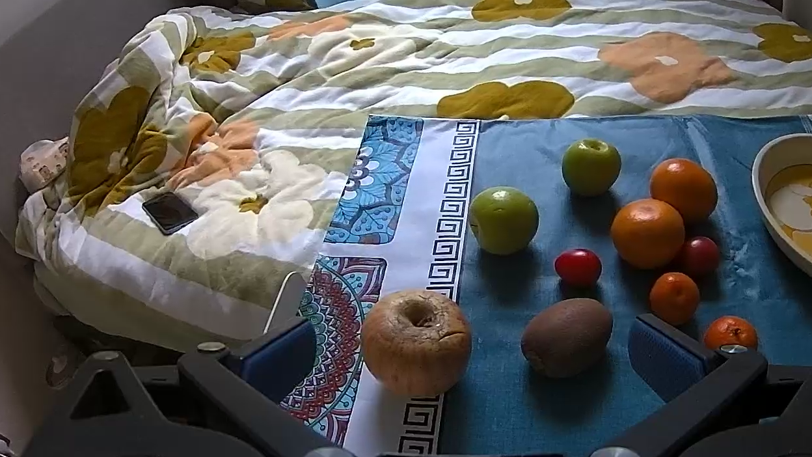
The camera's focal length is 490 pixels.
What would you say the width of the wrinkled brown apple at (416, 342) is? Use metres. Around 0.067 m across.
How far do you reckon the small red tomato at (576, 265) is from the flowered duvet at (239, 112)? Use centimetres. About 93.6 cm apart.
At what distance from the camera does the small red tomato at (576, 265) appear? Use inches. Its depth is about 13.9 in.
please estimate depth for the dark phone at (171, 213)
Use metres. Approximately 0.781 m.
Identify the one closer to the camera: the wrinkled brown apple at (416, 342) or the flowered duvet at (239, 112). That's the wrinkled brown apple.
